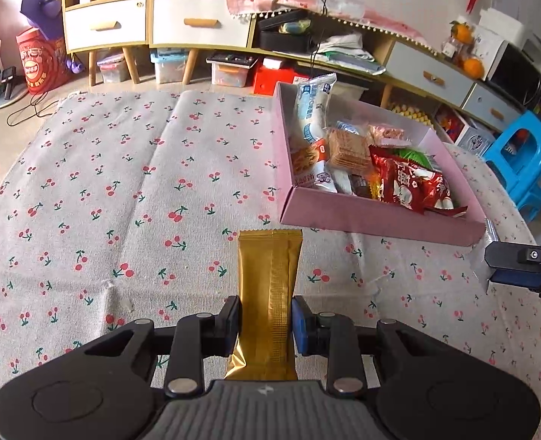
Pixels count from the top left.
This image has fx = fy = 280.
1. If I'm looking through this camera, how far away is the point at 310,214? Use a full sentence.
The point at 310,214 appears at a camera distance of 22.5 centimetres.
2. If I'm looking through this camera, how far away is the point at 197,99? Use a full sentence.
The point at 197,99 appears at a camera distance of 34.0 centimetres.
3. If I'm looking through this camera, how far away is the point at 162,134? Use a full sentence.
The point at 162,134 appears at a camera distance of 28.6 centimetres.
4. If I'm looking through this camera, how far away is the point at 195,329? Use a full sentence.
The point at 195,329 appears at a camera distance of 8.7 centimetres.
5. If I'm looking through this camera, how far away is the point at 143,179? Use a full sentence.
The point at 143,179 appears at a camera distance of 24.0 centimetres.
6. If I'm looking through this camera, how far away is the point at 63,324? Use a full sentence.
The point at 63,324 appears at a camera distance of 14.6 centimetres.
